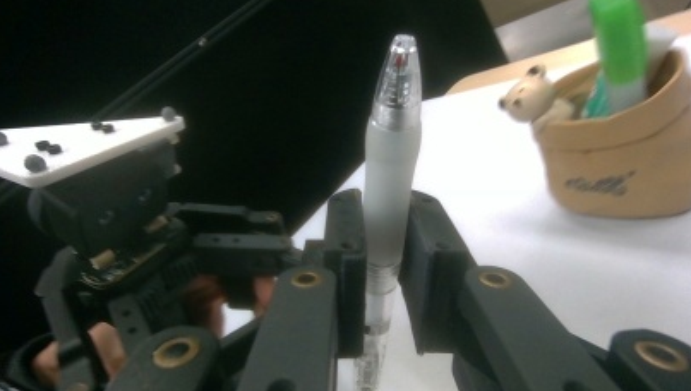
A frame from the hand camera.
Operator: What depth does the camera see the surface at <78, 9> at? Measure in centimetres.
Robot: 92.1 cm
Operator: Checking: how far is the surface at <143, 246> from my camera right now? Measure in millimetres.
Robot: 175 mm
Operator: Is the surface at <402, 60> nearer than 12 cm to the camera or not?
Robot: Yes
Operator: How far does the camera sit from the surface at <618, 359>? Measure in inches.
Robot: 2.1 in
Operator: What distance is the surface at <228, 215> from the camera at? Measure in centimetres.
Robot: 19.6 cm
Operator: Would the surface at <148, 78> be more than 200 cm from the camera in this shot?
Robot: No
